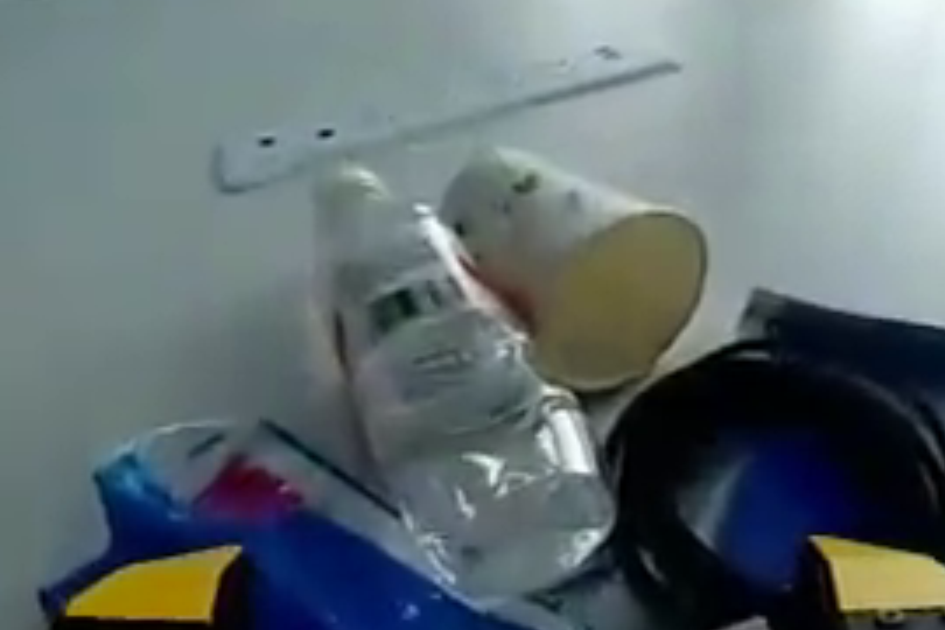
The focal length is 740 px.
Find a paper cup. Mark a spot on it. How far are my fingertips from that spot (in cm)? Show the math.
Where the fingertips would meet: at (488, 531), depth ≈ 12.4 cm
Paper cup: at (589, 260), depth ≈ 21.6 cm
Ahead = object depth − fingertip depth = 21.6 − 12.4 = 9.2 cm
Right of the fingertips ≈ 2.8 cm
Down from the fingertips ≈ -4.6 cm
Total distance = √(ahead² + right² + down²) = √(9.2² + 2.8² + (-4.6)²) = 10.7 cm
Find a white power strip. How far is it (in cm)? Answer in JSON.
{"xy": [264, 155], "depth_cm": 38.3}
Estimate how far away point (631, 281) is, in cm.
22.8
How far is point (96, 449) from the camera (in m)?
0.229
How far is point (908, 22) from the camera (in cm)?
55.7
